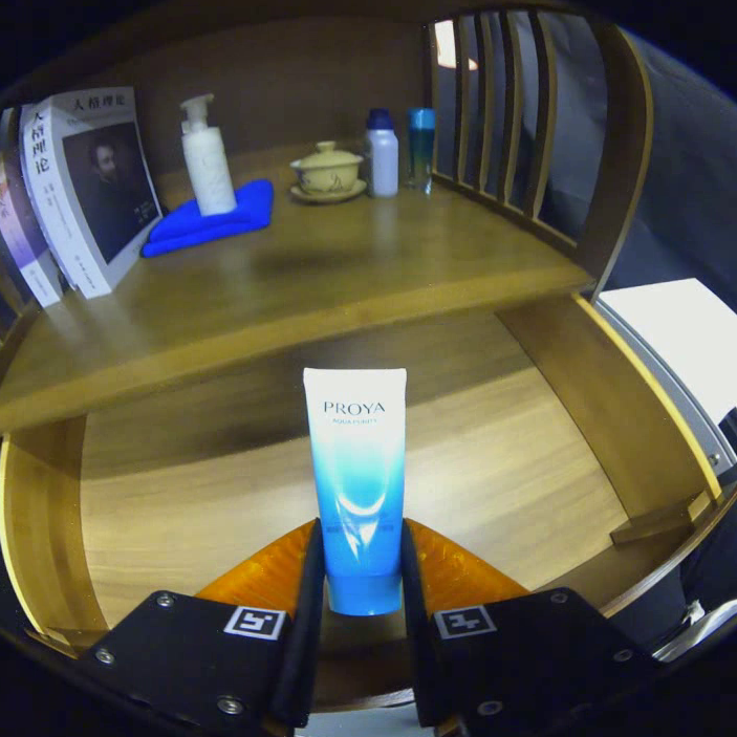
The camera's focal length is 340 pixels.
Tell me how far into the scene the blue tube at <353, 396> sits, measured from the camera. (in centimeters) 11.7 cm
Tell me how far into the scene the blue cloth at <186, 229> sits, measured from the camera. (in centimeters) 28.3 cm
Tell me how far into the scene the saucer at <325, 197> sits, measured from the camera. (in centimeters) 32.3 cm
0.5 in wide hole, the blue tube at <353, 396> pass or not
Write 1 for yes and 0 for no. 0
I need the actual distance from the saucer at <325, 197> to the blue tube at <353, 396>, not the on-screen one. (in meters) 0.314 m
